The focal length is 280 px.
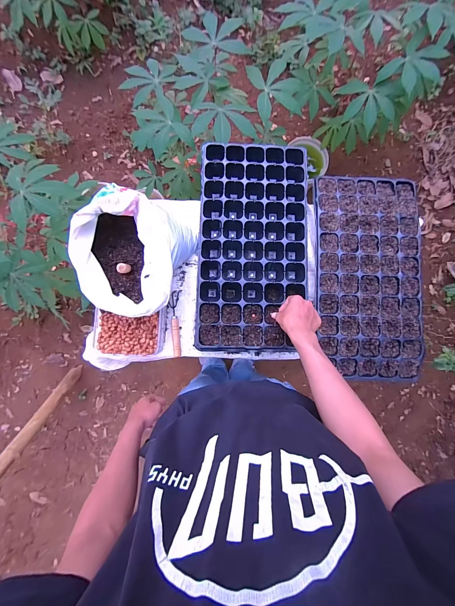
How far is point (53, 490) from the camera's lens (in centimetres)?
141.4

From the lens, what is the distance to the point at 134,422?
0.610 metres

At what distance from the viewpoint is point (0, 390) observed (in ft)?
4.636

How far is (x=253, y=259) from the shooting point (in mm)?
720

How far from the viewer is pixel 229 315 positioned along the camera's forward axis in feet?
2.236

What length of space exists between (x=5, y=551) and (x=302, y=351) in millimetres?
1737

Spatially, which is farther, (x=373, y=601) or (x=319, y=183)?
(x=319, y=183)

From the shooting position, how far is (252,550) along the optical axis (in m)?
0.223

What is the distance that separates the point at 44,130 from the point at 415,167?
1.893 metres

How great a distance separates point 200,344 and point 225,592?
0.494m

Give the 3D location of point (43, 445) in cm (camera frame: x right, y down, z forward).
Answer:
(-84.6, 65.6, 140.3)

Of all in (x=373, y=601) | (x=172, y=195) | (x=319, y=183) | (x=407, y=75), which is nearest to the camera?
(x=373, y=601)

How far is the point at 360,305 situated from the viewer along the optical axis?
0.677 meters

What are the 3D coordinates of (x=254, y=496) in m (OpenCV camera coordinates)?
(0.026, 0.179, 0.270)

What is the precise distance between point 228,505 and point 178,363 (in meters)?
1.223

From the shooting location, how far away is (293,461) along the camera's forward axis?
314mm

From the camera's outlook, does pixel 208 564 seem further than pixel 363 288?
No

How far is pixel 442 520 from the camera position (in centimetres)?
23.5

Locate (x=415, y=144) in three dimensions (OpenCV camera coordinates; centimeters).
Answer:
(99.9, -84.7, 138.6)

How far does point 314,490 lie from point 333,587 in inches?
3.47

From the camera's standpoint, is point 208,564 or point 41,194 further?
point 41,194

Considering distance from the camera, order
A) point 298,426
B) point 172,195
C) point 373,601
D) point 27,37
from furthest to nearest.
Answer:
point 27,37 → point 172,195 → point 298,426 → point 373,601

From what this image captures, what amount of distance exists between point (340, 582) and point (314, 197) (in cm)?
69.7
